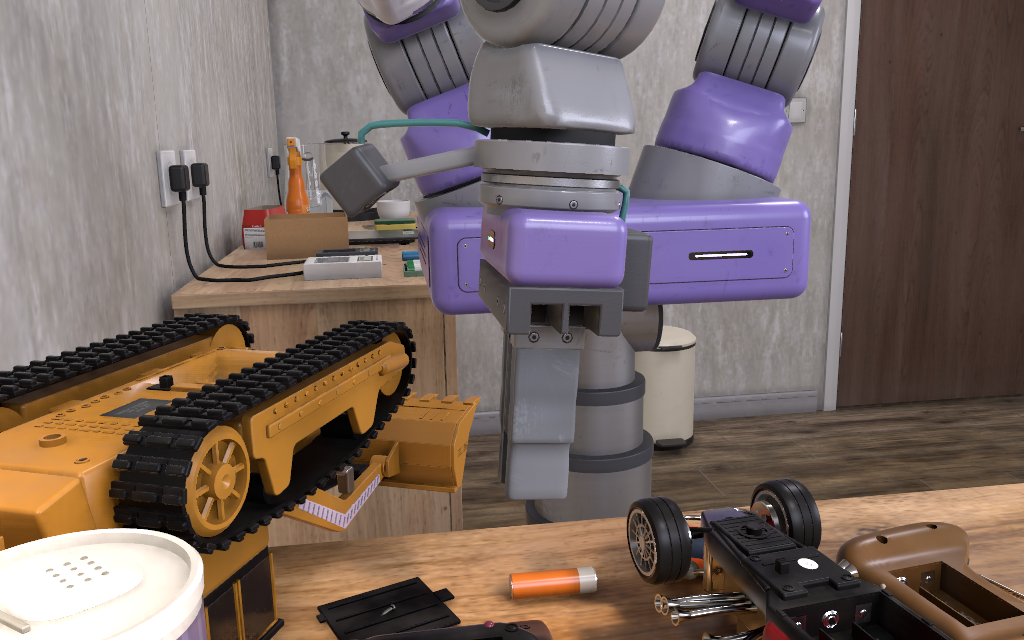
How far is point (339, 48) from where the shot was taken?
8.727 ft

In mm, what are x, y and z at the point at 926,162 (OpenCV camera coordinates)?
(1488, -566, 3032)

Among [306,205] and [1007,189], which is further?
[1007,189]

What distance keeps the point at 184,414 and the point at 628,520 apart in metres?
0.237

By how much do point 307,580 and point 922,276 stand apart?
122.19 inches

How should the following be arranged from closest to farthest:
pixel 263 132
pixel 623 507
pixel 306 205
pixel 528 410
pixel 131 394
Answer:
pixel 528 410
pixel 131 394
pixel 623 507
pixel 306 205
pixel 263 132

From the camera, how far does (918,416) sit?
10.079 ft

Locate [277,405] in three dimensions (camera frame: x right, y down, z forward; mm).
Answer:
(-103, 38, 373)

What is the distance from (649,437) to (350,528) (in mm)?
564

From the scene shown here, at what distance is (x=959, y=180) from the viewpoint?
3065mm

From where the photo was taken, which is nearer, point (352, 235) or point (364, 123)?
point (352, 235)

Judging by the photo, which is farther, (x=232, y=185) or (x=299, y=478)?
(x=232, y=185)

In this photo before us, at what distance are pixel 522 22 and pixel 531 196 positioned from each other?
0.227ft

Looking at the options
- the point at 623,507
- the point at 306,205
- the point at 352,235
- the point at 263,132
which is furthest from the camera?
the point at 263,132

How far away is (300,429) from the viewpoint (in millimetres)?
393

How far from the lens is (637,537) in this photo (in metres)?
0.449

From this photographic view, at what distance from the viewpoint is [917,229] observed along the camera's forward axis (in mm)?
3080

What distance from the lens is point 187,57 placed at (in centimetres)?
148.0

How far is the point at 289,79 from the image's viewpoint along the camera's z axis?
265.7 cm

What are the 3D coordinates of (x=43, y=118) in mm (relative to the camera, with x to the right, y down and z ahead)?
(-464, -200, 836)

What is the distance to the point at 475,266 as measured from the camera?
0.786m

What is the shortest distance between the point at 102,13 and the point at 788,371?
103.92 inches

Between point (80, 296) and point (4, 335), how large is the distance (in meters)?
0.189
